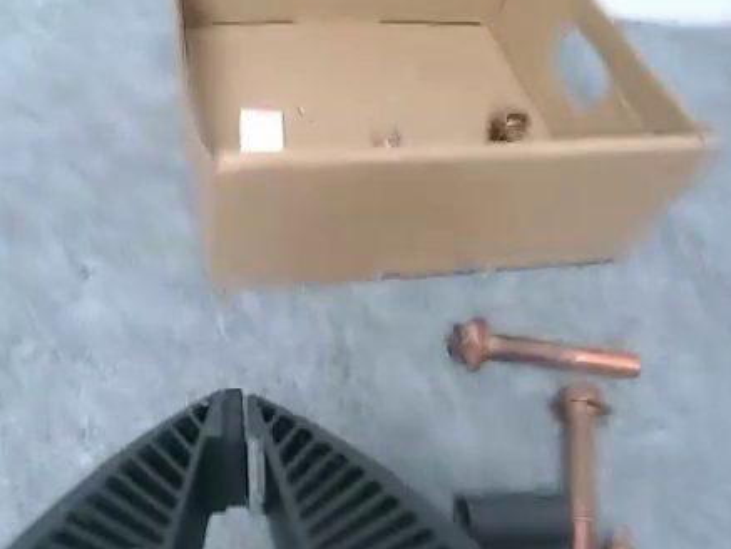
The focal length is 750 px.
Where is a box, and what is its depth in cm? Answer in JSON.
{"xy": [357, 37], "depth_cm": 41.5}
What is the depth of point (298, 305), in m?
0.298
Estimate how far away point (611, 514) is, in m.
0.260
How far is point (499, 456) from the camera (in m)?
0.268
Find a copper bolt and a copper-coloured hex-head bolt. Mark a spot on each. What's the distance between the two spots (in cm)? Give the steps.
Copper bolt: pixel (472, 343), depth: about 27.9 cm
Copper-coloured hex-head bolt: pixel (581, 405), depth: about 27.0 cm
Difference in the image plane: about 4.2 cm
Depth difference = 27.9 - 27.0 = 0.9 cm
Total distance = sqrt(difference in the image plane^2 + depth difference^2) = sqrt(4.2^2 + 0.9^2) = 4.3 cm
